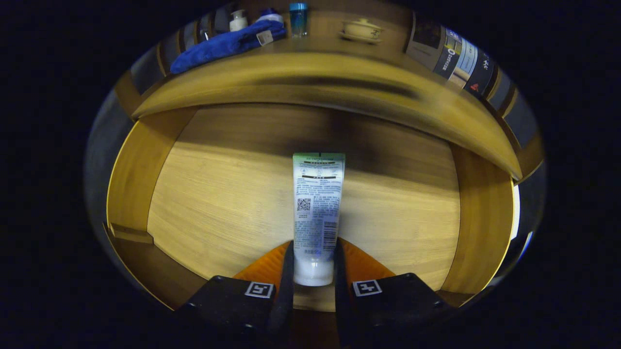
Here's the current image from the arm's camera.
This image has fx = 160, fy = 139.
(1) Depth-wise, pixel (379, 271) or pixel (426, 268): which comes first?
Solution: Pixel (379, 271)
(2) How far is pixel (369, 294) from where the picture was taken? In millimetres, please.
Solution: 54mm
(3) whats closer to the camera pixel (414, 279) or pixel (246, 273)
Solution: Pixel (414, 279)
